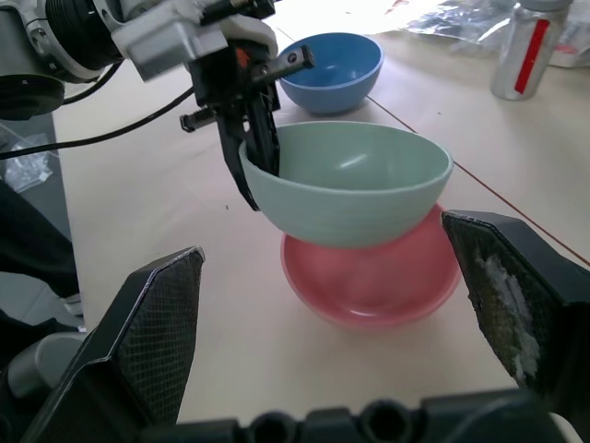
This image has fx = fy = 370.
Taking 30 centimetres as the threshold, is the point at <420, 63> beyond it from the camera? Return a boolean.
True
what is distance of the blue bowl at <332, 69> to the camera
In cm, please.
It's roughly 49.5 centimetres from the lens.
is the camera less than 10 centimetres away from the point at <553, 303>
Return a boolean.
True
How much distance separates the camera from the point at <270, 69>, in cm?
About 21.7 centimetres.
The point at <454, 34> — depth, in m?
Estimated at 0.481 metres.
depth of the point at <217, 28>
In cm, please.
It's 17.2 centimetres away.
